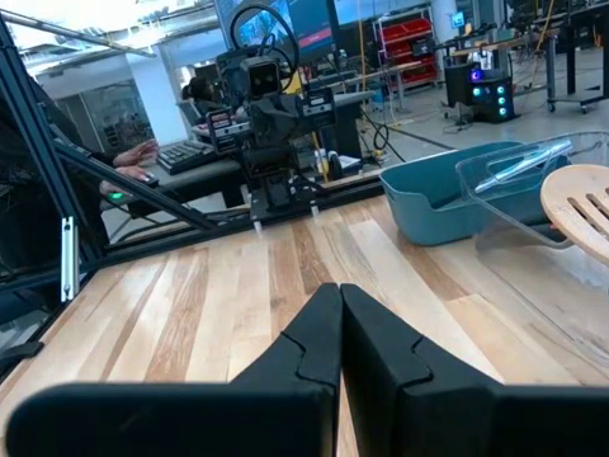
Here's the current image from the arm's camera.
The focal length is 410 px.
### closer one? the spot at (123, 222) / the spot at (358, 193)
the spot at (358, 193)

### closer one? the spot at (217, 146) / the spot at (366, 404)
the spot at (366, 404)

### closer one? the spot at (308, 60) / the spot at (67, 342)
the spot at (67, 342)

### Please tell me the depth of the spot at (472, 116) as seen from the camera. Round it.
199 inches

